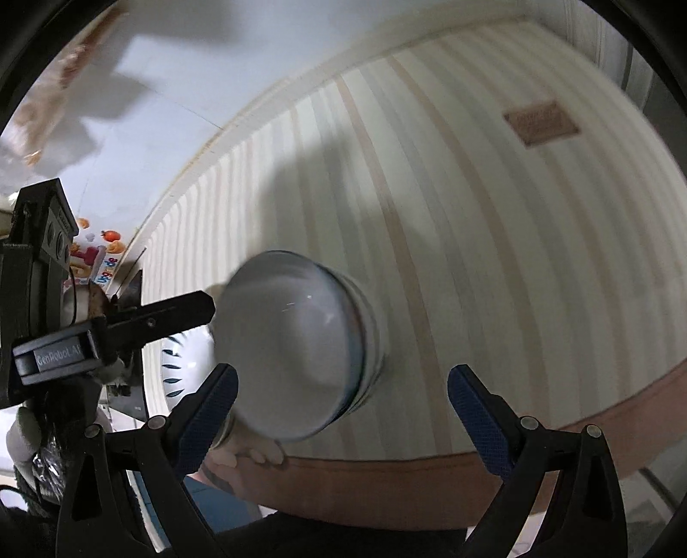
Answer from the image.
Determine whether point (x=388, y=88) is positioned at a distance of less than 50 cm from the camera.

yes

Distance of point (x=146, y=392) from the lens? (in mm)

approximately 504 mm

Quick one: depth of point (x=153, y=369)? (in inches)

approximately 19.4 in

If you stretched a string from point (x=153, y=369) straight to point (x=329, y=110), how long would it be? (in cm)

approximately 64.7 cm

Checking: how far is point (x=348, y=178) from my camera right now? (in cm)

approximately 28.1 cm

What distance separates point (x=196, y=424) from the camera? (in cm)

approximately 6.6 cm

